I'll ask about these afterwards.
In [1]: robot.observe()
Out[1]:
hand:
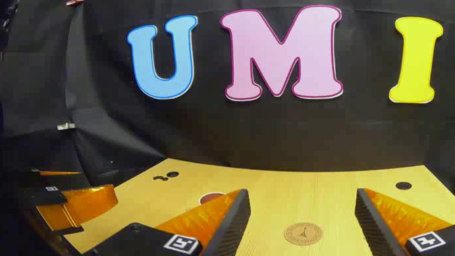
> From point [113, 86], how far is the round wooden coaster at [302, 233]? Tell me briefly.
931 millimeters
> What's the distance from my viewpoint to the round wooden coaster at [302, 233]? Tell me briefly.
414 millimeters, roughly.
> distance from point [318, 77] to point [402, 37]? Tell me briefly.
Roughly 304 millimeters in a straight line.
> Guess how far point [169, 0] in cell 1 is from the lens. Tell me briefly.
Roughly 608 millimeters from the viewpoint.
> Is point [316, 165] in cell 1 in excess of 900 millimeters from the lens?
No.
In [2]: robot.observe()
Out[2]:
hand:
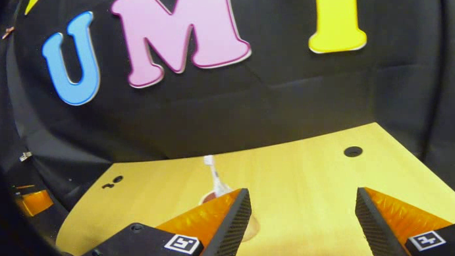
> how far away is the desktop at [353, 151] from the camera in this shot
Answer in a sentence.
It's 502 millimeters away.
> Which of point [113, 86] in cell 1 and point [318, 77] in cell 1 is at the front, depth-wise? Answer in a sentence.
Point [318, 77] in cell 1 is closer to the camera.
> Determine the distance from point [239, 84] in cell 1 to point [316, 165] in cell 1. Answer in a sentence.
It comes to 422 millimeters.
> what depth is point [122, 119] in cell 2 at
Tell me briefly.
Around 693 millimeters.
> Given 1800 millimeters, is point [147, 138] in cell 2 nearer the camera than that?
Yes.
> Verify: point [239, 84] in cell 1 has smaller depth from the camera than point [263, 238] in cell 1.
No.
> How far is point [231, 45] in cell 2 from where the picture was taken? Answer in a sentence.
It's 507 millimeters away.
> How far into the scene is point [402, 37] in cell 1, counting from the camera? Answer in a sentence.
It's 402 millimeters away.
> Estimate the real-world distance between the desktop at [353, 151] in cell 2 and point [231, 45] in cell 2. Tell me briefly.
Somewhere around 458 millimeters.
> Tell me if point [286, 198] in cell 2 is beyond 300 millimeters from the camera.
Yes.
